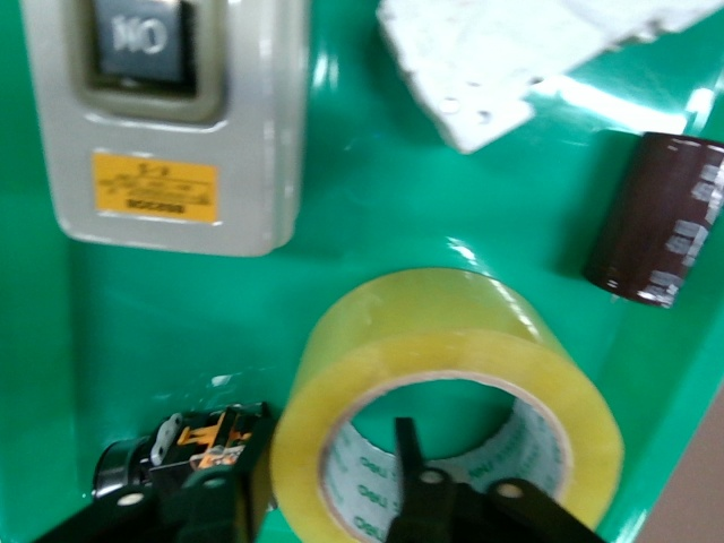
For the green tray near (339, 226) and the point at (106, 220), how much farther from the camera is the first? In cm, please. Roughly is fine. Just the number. 5
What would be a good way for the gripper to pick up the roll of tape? Pinch the ring's wall, one finger inside the hole
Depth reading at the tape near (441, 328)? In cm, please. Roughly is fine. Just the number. 12
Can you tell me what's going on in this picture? Black gripper fingers reach over a green tray holding a roll of yellowish tape, a grey switch box, a dark brown cylinder, a white plate-like part and a small black mechanical part.
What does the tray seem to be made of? Shiny plastic
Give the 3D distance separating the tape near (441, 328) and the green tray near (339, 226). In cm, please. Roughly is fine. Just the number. 6
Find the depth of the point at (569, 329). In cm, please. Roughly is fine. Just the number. 17
